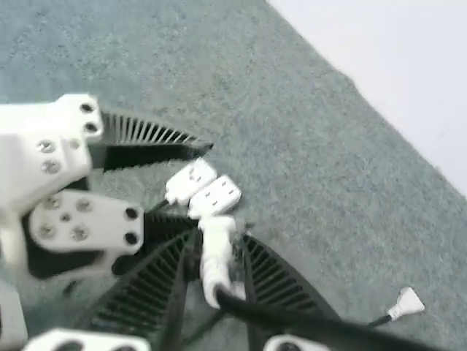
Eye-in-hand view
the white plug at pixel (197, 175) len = 5.6 cm
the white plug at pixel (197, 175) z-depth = 33.6 cm
